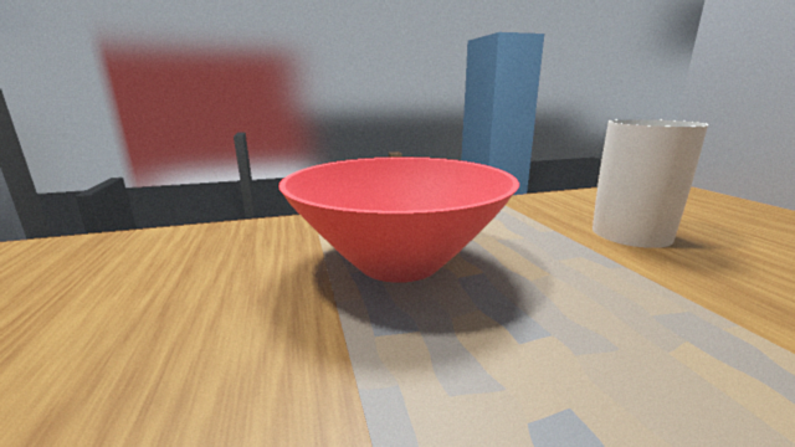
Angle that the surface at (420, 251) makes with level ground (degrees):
52 degrees
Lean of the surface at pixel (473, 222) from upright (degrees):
34 degrees
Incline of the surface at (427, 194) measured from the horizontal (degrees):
53 degrees
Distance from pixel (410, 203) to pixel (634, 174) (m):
0.215 m
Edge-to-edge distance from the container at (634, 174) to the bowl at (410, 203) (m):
0.126 m
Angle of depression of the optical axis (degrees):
20 degrees
